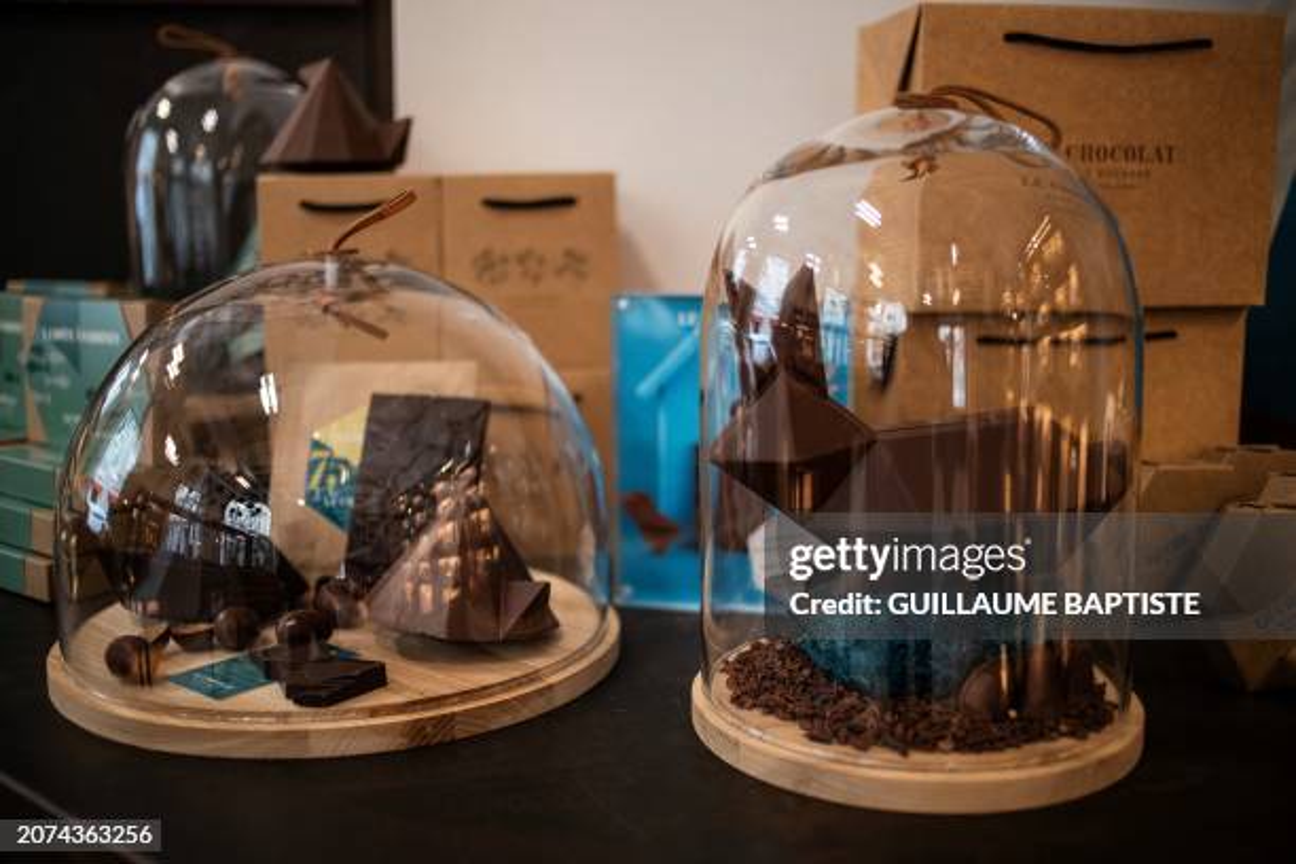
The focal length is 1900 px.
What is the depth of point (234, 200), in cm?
123.7
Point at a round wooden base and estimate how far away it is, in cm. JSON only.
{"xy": [361, 721], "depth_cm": 82.6}
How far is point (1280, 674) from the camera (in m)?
0.889
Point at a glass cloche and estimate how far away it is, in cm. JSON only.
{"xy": [918, 466], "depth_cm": 78.7}
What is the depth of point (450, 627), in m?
0.888
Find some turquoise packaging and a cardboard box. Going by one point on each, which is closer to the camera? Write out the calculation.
Turquoise packaging: at (676, 450), depth ≈ 109.2 cm
Cardboard box: at (996, 378), depth ≈ 81.2 cm
Depths: 81.2 < 109.2
Answer: cardboard box
